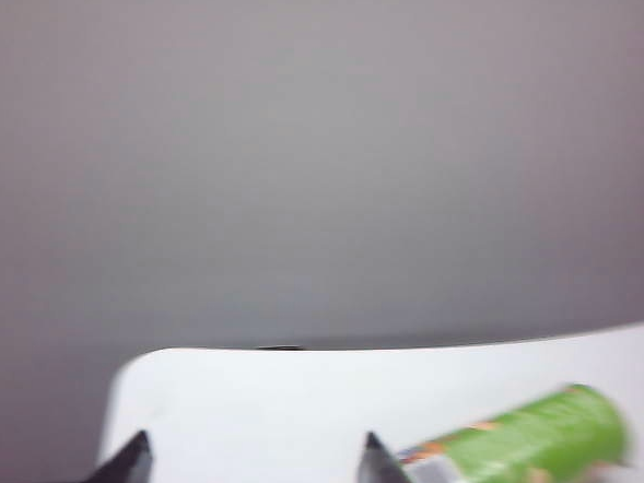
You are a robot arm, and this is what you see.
Q: How far does the arm still need to advance before the fingertips are even with the can? Measure in m.
A: 0.161
Q: Tell me which way, left or right, the TCP should go for the can.
A: right
Q: Determine the vertical component, in the gripper camera image, of the can's offset from the gripper's pointing line. Measure in m.
A: 0.207 down
